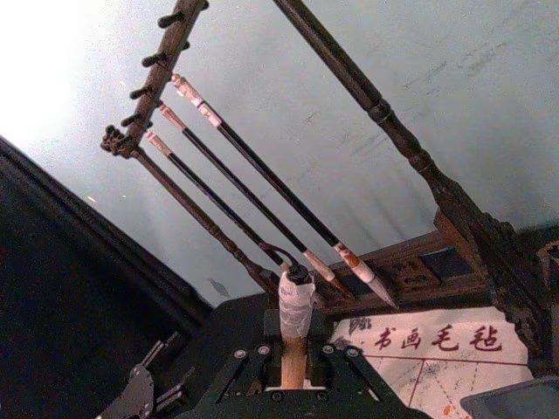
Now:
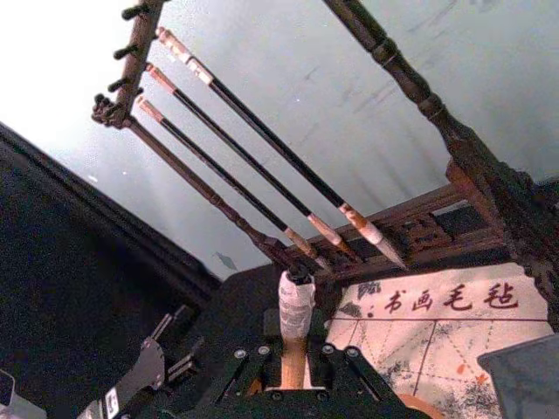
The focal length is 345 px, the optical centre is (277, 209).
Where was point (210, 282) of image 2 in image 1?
[202, 308]
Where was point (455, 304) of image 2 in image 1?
[442, 344]
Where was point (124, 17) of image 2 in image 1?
[143, 64]
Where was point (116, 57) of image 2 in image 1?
[132, 97]
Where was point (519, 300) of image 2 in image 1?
[502, 344]
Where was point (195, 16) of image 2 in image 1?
[205, 59]
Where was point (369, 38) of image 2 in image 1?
[365, 99]
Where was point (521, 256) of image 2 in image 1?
[502, 302]
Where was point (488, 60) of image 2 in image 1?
[474, 117]
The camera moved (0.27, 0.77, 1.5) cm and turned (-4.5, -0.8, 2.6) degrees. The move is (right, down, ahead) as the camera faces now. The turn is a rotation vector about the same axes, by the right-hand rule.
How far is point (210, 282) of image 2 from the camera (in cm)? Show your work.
In image 1: (202, 308)
Lens distortion: small
Without the rotation = (202, 308) rotated by (4.5, 0.8, -2.6) degrees = (212, 282)
Parallax in x = 212 − 210 = 2 px, too small to triangulate
Depth by eye ≈ 98.0 cm
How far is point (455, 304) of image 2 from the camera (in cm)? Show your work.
In image 1: (442, 344)
Lens distortion: small
Without the rotation = (442, 344) rotated by (4.5, 0.8, -2.6) degrees = (449, 307)
Parallax in x = 449 − 455 = -6 px, too small to triangulate
Depth by eye ≈ 29.1 cm
